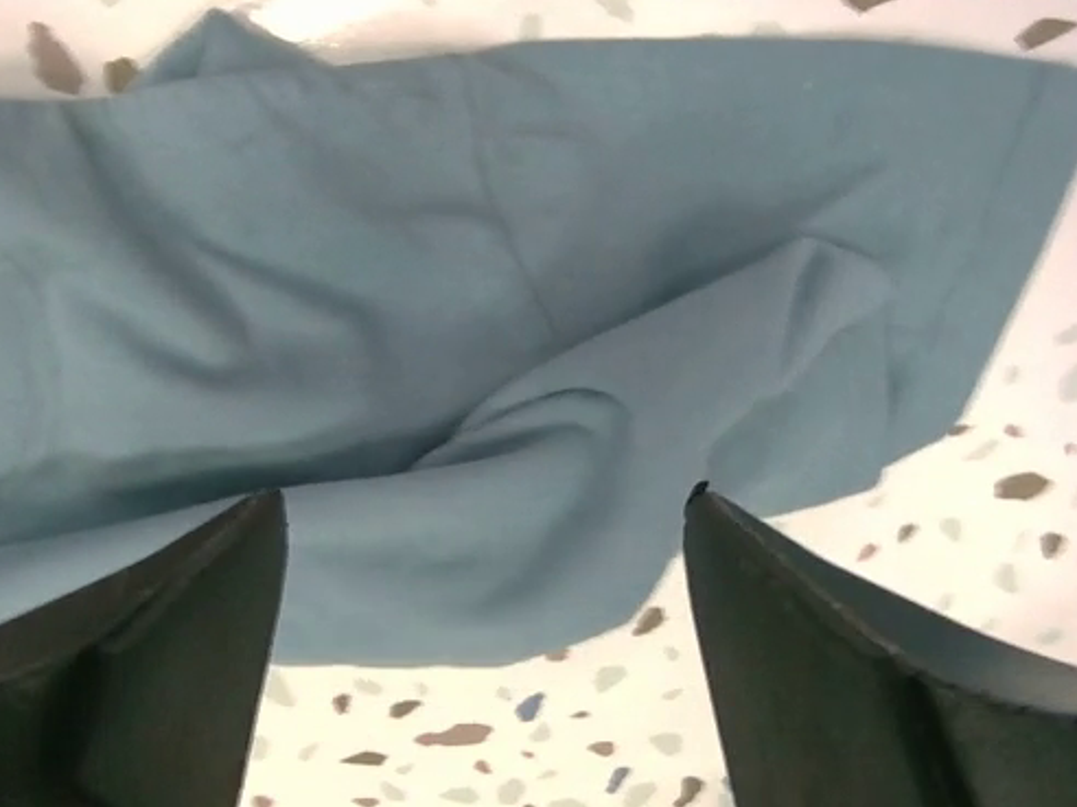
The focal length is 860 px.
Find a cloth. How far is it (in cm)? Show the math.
Location: (480, 302)
Edges: (436, 58), (451, 664)
Size in the image = sqrt((451 - 436)^2 + (664 - 58)^2) = 606 px
Real size ≈ 20.1 cm
Depth = focal length * real size / size in the image = 860 * 20.1 / 606 = 28.5 cm
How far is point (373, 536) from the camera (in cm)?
27.6
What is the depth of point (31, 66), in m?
0.248
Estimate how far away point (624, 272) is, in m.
0.285
